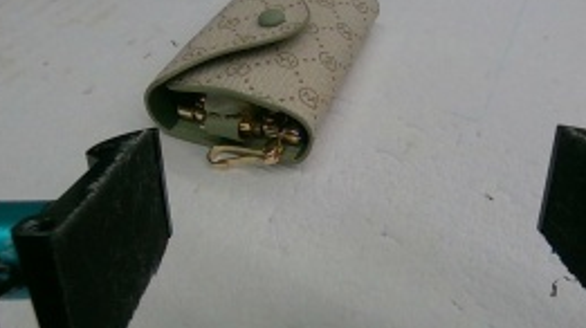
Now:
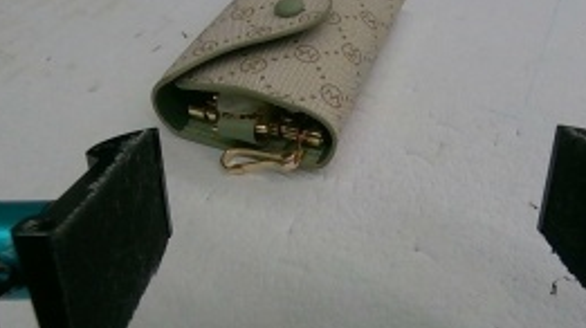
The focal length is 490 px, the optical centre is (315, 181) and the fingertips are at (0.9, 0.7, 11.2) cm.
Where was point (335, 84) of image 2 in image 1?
[313, 87]
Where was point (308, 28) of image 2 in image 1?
[288, 37]
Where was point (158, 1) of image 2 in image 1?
[149, 11]
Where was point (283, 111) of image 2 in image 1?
[265, 111]
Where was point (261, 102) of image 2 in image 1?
[245, 102]
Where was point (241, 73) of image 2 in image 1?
[227, 76]
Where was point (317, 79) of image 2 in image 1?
[296, 83]
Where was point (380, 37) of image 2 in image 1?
[354, 46]
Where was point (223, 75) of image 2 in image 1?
[210, 78]
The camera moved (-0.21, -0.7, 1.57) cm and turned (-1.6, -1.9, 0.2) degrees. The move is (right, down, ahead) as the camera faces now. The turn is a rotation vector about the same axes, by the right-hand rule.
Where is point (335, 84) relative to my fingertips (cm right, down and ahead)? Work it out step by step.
Same point in image 1: (313, 87)
Lens distortion: small
With the camera's turn undone = (313, 87) rotated by (1.6, 1.9, -0.2) degrees = (329, 73)
Parallax in y = 73 - 84 = -11 px
Pixels from centre = 73 - 181 = -108 px
Depth = (focal length * move down - pixels from centre * move ahead) / parallax = (490 * (-0.7) - (-108) * 1.57) / (-11) = (-343 - (-169.56)) / (-11) = -173.44 / (-11) = 15.8 cm
Right of the camera = (x - centre x) * depth / focal length = (335 - 315) * 15.8 / 490 = 0.6 cm
Down from the camera = (y - centre y) * depth / focal length = (84 - 181) * 15.8 / 490 = -3.1 cm
From the fingertips = (right, down, depth) - fingertips = (0.6, -3.1, 15.8) - (0.9, 0.7, 11.2) = (-0.3, -3.8, 4.6) cm
Would the fingertips close on that exact spot? no
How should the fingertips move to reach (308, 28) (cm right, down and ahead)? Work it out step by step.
Same point in image 1: (288, 37)
Lens distortion: small
With the camera's turn undone = (288, 37) rotated by (1.6, 1.9, -0.2) degrees = (304, 22)
Parallax in y = 22 - 28 = -6 px, too small to triangulate
Estimated depth ≈ 16.0 cm
Right of the camera = (x - centre x) * depth / focal length = (308 - 315) * 16.0 / 490 = -0.2 cm
Down from the camera = (y - centre y) * depth / focal length = (28 - 181) * 16.0 / 490 = -5.0 cm
From the fingertips = (right, down, depth) - fingertips = (-0.2, -5.0, 16.0) - (0.9, 0.7, 11.2) = (-1.1, -5.7, 4.8) cm
Would the fingertips close on that exact spot? no
